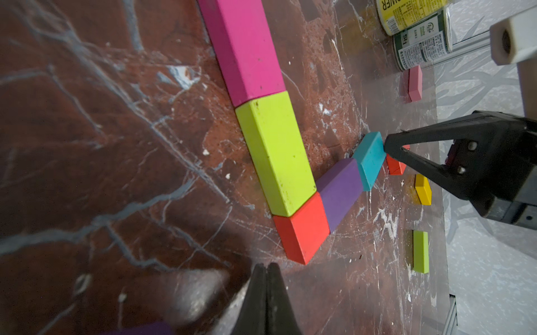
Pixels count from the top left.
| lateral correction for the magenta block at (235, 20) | left |
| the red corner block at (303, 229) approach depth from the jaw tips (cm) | 2 |
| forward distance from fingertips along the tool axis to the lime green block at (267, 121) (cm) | 3 |
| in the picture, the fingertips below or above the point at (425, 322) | above |
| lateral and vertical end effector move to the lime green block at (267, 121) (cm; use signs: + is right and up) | [0, 6] |
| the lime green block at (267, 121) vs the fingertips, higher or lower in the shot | higher |
